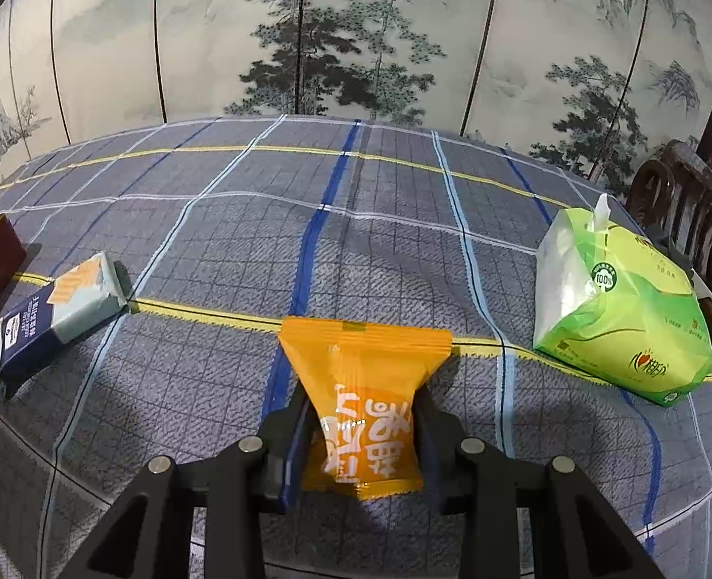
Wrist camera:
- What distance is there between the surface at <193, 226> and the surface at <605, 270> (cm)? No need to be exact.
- ~26 centimeters.
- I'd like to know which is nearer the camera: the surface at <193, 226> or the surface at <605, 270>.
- The surface at <605, 270>.
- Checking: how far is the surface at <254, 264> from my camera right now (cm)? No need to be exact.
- ~17 centimeters.
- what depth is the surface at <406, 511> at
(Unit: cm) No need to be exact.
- ~9 centimeters.
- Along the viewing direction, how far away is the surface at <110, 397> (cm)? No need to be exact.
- ~11 centimeters.
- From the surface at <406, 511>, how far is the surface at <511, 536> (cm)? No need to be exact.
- ~6 centimeters.
